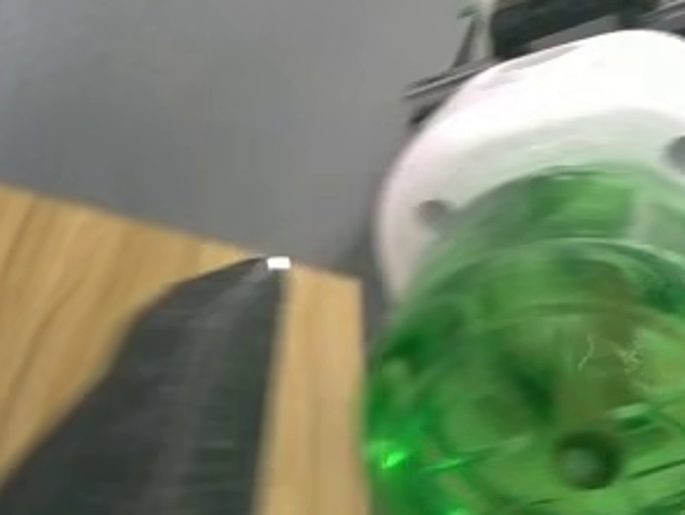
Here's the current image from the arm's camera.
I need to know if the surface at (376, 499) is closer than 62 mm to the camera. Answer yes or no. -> No
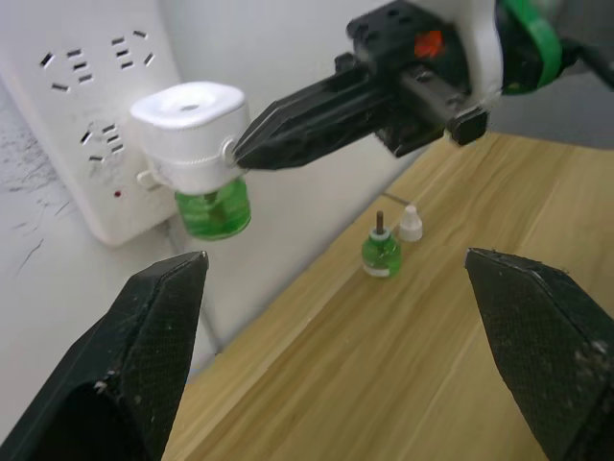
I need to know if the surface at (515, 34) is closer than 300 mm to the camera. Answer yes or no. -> Yes
